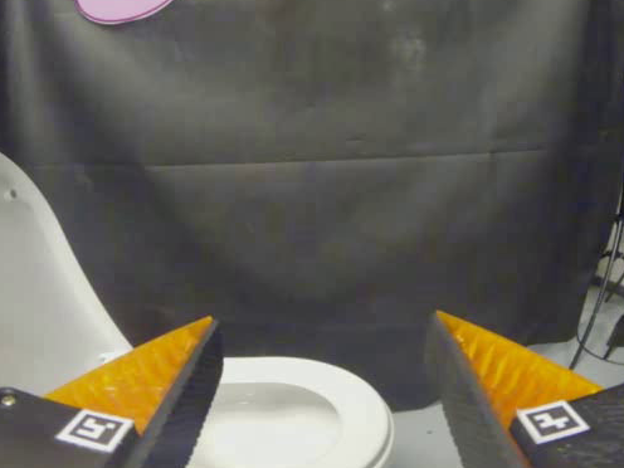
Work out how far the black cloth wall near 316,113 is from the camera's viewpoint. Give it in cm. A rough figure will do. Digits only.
68
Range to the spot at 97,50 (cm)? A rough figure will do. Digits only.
65
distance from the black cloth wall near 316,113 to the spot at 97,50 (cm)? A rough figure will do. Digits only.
46
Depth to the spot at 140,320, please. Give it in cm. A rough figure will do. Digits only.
84
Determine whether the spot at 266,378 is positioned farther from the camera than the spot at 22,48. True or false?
false
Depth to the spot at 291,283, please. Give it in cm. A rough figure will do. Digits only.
78
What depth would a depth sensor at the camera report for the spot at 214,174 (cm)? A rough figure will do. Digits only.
72
